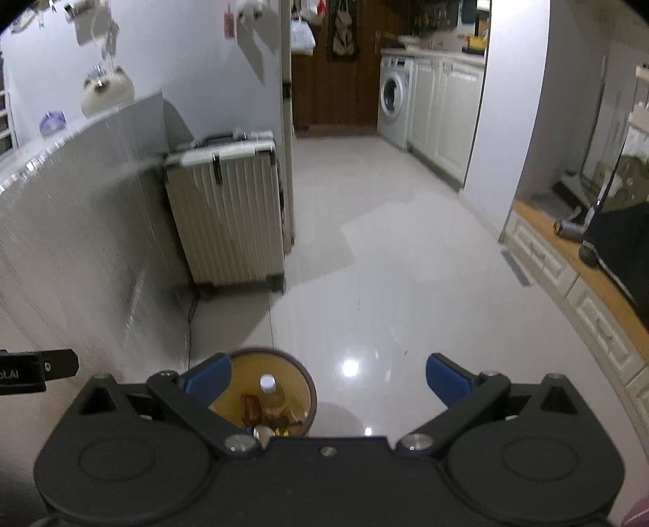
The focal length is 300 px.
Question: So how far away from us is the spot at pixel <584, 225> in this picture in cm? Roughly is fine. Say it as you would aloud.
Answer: ninety-seven centimetres

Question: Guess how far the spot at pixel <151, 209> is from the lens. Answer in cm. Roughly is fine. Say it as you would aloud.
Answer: sixty-nine centimetres

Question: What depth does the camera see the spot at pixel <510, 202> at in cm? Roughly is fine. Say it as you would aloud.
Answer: one hundred twenty-seven centimetres

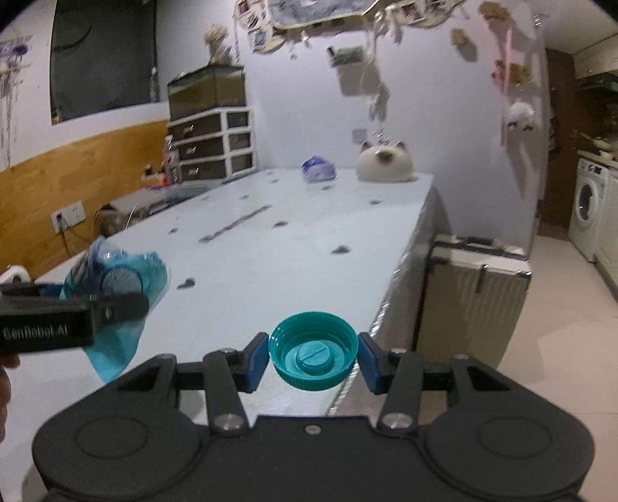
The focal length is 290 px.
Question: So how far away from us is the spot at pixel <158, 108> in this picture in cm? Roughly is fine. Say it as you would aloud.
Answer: one hundred eighteen centimetres

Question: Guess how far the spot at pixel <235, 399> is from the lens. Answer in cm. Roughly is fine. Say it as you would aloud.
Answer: seven centimetres

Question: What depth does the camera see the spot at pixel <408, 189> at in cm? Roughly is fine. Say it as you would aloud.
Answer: seventy-two centimetres

